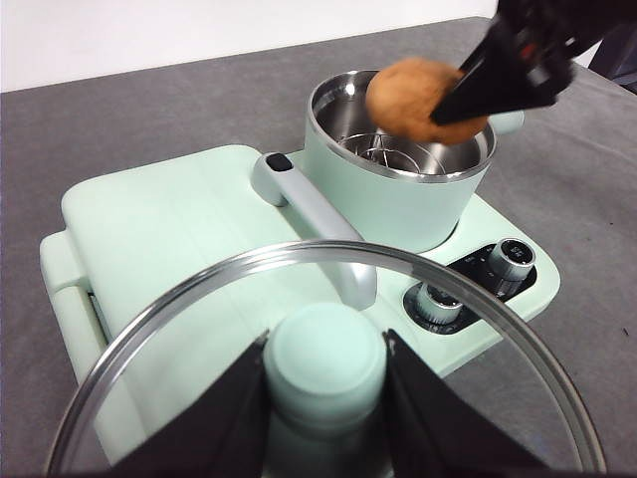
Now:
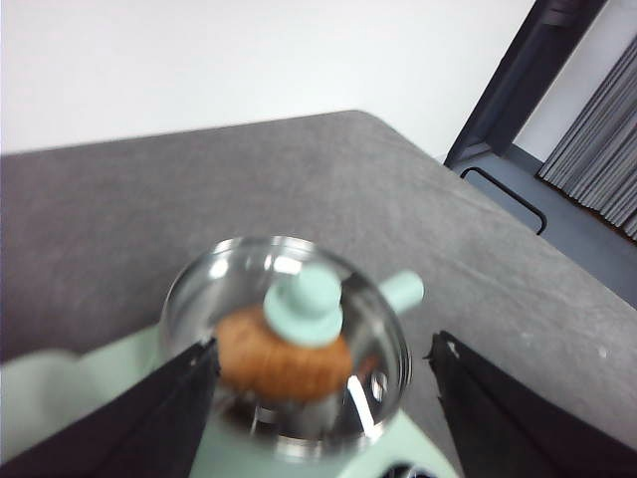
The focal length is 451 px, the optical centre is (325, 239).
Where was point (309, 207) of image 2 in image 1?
hidden
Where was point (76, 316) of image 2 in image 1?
hidden
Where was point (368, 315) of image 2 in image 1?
hidden
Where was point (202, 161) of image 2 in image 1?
[333, 62]
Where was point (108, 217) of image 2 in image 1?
[264, 99]
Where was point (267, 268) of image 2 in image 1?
hidden
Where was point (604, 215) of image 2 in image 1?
out of view
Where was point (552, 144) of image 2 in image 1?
out of view
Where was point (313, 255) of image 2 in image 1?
hidden
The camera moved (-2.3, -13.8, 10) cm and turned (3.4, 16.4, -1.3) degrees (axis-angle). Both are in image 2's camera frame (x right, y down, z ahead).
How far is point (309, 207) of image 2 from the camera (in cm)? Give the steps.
Match in image 1: hidden, so can't triangulate
Depth ≈ 63.0 cm
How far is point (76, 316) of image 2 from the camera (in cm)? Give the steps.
Match in image 1: hidden, so can't triangulate
Depth ≈ 39.1 cm
